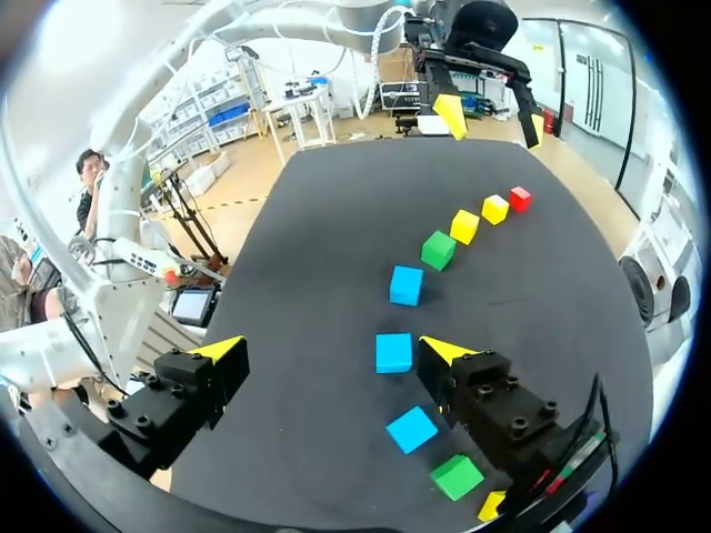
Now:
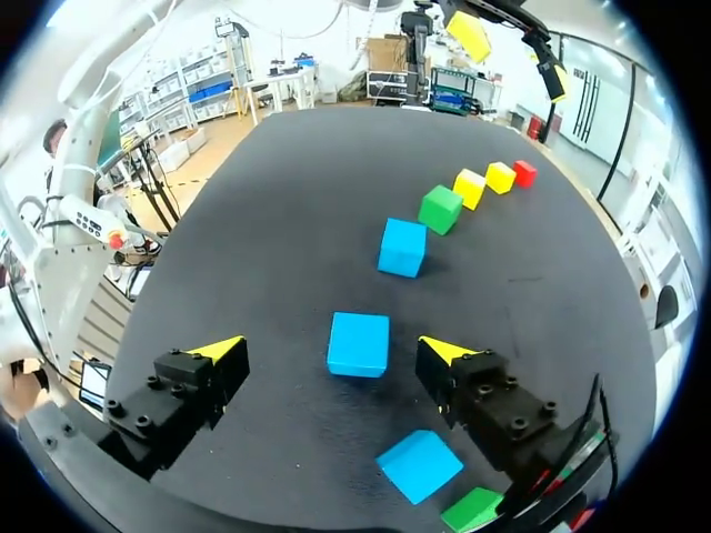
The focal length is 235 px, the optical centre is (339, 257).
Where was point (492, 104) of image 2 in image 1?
[504, 103]
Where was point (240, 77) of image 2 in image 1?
[256, 98]
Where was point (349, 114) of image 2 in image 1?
[366, 152]
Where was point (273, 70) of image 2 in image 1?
[289, 92]
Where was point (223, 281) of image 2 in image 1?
[282, 313]
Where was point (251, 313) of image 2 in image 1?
[305, 335]
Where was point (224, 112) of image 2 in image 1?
[245, 134]
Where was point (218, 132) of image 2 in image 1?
[241, 155]
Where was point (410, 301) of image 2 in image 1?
[412, 323]
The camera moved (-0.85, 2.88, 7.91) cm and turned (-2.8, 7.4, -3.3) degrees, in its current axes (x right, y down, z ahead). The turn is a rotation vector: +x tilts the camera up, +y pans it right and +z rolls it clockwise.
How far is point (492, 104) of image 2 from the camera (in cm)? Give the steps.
Same point in image 1: (504, 103)
Lens distortion: too large to triangulate
Depth by eye: about 301.1 cm
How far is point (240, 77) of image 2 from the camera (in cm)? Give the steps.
Same point in image 1: (256, 98)
Lens distortion: too large to triangulate
Depth by eye: about 286.2 cm
